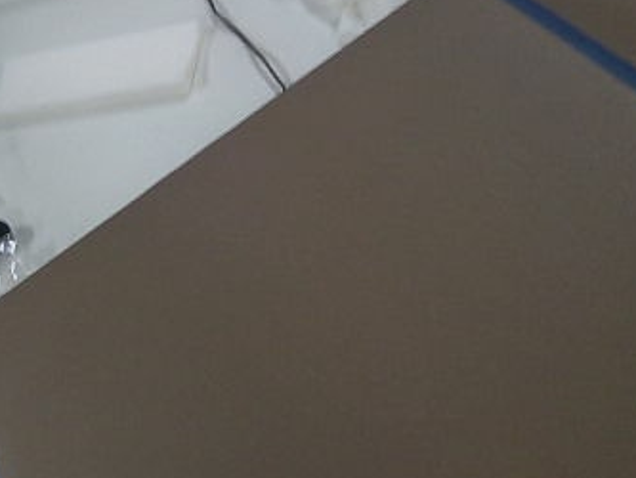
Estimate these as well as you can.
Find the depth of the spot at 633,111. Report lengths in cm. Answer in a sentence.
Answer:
The depth is 40.9 cm.
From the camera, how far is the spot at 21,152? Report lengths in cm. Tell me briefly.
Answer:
Maybe 60.5 cm.
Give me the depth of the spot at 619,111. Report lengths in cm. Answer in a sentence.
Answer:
It's 41.1 cm away.
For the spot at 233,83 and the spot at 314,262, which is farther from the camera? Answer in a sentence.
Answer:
The spot at 233,83 is deeper.
